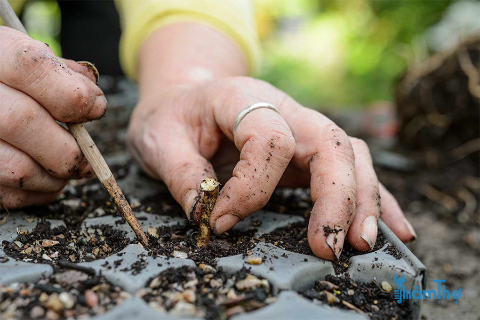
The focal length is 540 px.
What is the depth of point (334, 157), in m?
0.266
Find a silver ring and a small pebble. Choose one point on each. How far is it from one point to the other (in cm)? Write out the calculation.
Silver ring: pixel (252, 109), depth: about 27.3 cm
Small pebble: pixel (252, 283), depth: about 22.6 cm
Offset in the image plane: about 7.7 cm
Depth offset = 27.3 - 22.6 = 4.7 cm
Straight-line distance = sqrt(offset in the image plane^2 + depth offset^2) = sqrt(7.7^2 + 4.7^2) = 9.0 cm
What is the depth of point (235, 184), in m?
0.259
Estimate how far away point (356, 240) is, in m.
0.258
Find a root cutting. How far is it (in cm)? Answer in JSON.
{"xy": [207, 210], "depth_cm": 26.2}
